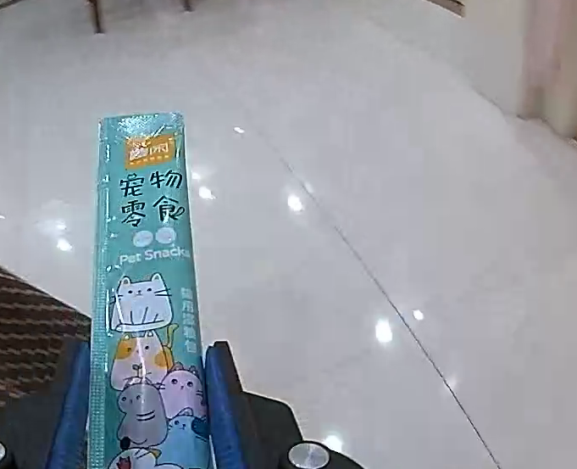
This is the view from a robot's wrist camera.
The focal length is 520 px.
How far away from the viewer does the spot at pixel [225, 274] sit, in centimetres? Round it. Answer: around 118 cm
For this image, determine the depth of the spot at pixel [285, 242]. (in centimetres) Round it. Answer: around 124 cm
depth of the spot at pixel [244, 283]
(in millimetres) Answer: around 1156 mm
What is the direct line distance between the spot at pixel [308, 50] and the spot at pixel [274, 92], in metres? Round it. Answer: around 0.35 m
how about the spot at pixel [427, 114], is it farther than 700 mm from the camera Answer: yes
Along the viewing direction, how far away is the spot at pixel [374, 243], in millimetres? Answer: around 1207 mm
